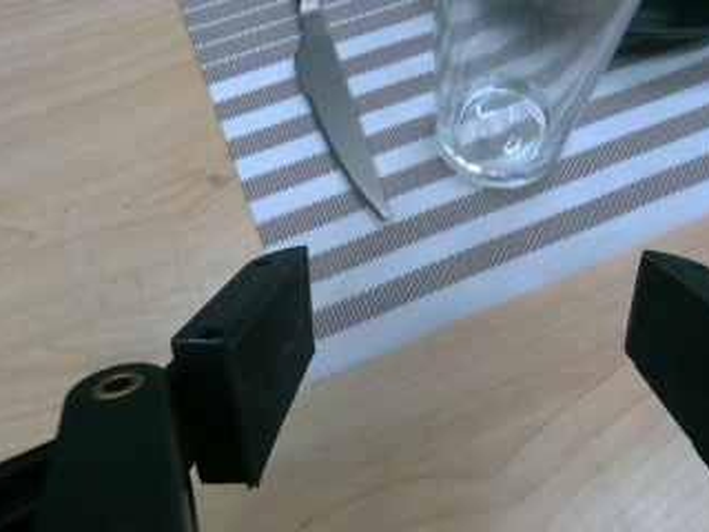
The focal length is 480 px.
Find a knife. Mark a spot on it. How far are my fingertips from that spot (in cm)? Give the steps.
Where the fingertips would meet: at (468, 298), depth ≈ 11.4 cm
Knife: at (340, 105), depth ≈ 21.9 cm
Forward = object depth − fingertip depth = 21.9 − 11.4 = 10.5 cm
Right of the fingertips ≈ -4.9 cm
Down from the fingertips ≈ -8.1 cm
Total distance = √(forward² + right² + down²) = √(10.5² + (-4.9)² + (-8.1)²) = 14.1 cm
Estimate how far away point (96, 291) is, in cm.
19.4
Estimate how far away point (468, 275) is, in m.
0.195
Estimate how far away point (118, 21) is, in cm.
24.1
